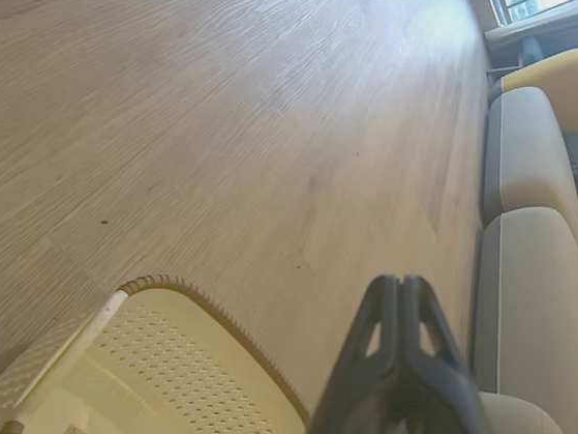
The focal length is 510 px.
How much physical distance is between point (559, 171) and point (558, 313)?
0.961 meters

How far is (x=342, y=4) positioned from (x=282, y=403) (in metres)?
1.182

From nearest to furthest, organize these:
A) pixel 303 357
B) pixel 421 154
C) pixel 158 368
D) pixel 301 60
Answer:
pixel 158 368 < pixel 303 357 < pixel 301 60 < pixel 421 154

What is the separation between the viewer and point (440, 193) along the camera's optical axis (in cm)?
169.0

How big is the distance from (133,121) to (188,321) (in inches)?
12.46

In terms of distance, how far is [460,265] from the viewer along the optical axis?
5.404 feet

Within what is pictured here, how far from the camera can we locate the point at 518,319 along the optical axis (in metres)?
1.410

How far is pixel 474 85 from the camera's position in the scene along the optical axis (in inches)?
105.97

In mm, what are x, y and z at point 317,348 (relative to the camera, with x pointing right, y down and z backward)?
(48, 226, -878)

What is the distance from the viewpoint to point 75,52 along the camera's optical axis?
2.247ft

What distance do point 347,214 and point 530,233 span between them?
3.085 ft

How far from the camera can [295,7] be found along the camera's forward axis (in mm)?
1187

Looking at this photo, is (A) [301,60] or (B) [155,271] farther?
(A) [301,60]

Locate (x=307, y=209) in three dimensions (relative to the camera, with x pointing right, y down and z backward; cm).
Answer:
(3.5, -1.3, -98.8)

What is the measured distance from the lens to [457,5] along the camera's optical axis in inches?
117.97

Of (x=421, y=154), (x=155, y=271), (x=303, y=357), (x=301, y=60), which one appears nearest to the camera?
(x=155, y=271)

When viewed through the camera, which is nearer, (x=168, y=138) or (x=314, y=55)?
(x=168, y=138)

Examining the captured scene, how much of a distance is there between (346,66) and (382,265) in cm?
53.1

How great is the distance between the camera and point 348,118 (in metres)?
1.251

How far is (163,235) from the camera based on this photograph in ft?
2.306

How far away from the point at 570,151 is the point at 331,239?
2.234m

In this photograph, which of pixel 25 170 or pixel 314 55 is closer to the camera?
pixel 25 170

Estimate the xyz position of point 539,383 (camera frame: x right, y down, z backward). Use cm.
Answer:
(63.5, 43.5, -119.8)
